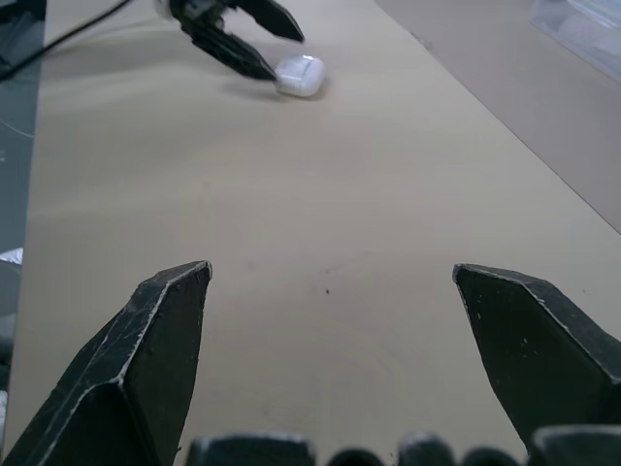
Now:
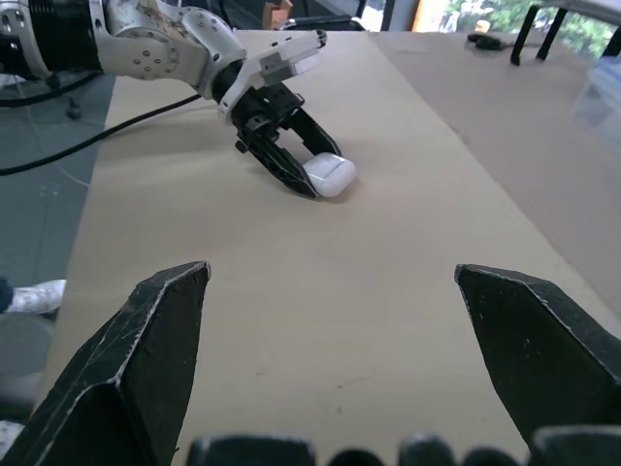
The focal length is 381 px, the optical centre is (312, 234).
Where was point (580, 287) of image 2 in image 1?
[544, 172]
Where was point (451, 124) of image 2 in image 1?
[413, 33]
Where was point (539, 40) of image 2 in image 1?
out of view
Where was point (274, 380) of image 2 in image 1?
[258, 271]
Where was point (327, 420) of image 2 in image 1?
[314, 300]
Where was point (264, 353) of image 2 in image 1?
[246, 249]
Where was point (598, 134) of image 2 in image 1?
[556, 37]
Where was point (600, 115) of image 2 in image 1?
[558, 16]
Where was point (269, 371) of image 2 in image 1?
[252, 264]
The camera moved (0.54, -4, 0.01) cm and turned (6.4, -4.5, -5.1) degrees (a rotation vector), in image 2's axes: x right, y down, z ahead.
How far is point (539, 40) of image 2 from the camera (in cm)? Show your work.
In image 1: out of view, so can't triangulate
Depth ≈ 63.1 cm
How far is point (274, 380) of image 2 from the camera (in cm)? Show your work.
In image 1: (258, 271)
Lens distortion: small
Corrected for the turn = (258, 271) rotated by (-6.4, 4.5, 5.1) degrees = (283, 310)
Parallax in y = 310 - 380 = -70 px
Pixels from centre = 310 - 234 = 76 px
Depth = (focal length · move down - pixels from centre · move ahead) / parallax = (381 · (-4) - 76 · 0.01) / (-70) = (-1524 - 0.76) / (-70) = -1524.76 / (-70) = 21.8 cm
